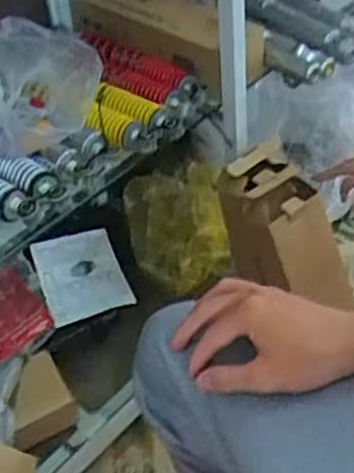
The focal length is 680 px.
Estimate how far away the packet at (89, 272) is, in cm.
118.1
